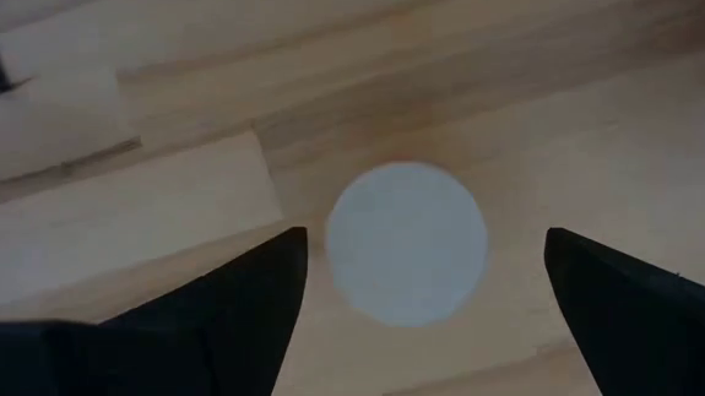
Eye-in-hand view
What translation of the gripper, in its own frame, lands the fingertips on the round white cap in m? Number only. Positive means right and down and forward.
[-0.007, 0.001, -0.003]
